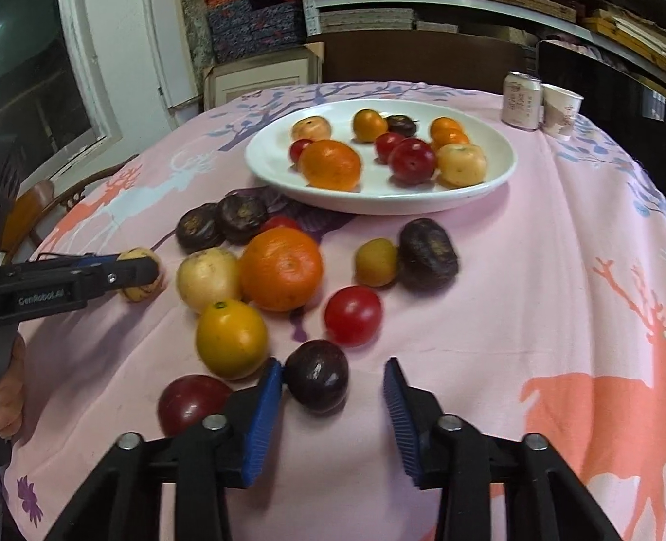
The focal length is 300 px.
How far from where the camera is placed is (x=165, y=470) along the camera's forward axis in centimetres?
5.6

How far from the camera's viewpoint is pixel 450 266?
15.4cm

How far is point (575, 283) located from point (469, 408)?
12.0 centimetres

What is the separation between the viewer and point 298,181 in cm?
25.4

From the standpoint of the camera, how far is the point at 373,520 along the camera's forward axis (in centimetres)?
8.5

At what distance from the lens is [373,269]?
0.162 meters

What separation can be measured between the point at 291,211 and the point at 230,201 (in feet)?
0.168

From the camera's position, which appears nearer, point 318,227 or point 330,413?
point 330,413

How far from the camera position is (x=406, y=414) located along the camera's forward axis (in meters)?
0.080

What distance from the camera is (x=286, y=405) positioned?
128mm

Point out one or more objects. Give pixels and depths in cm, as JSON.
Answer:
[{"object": "yellow-orange citrus", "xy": [231, 338], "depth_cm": 12.2}, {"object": "red tomato", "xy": [353, 316], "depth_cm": 13.4}, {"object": "dark plum", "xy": [318, 377], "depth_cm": 10.9}, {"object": "big orange", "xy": [281, 270], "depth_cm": 14.6}, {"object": "red plum", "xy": [191, 404], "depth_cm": 9.6}]

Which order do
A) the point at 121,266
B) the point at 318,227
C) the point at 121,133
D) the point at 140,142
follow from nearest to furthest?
1. the point at 121,266
2. the point at 318,227
3. the point at 121,133
4. the point at 140,142

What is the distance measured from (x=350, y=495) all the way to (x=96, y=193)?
49.2 centimetres

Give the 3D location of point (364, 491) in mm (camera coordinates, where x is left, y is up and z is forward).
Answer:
(-12, -86, 94)

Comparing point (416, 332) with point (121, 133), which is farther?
point (121, 133)

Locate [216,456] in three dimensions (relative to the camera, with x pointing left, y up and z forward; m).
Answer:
(0.030, -0.046, 0.061)

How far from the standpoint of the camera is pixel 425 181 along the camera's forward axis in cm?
22.5

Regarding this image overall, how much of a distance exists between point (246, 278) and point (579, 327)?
0.629 feet
